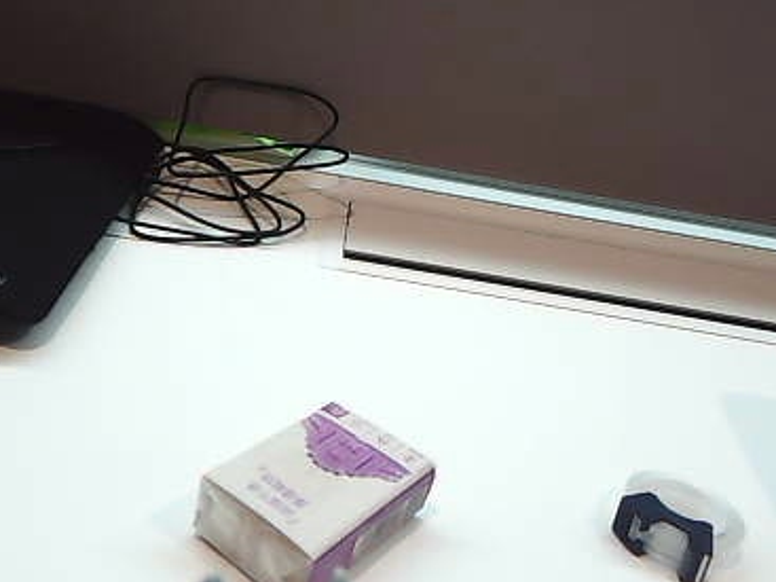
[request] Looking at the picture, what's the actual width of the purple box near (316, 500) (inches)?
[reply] about 3.0 in
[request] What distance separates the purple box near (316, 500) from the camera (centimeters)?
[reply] about 33.9 cm
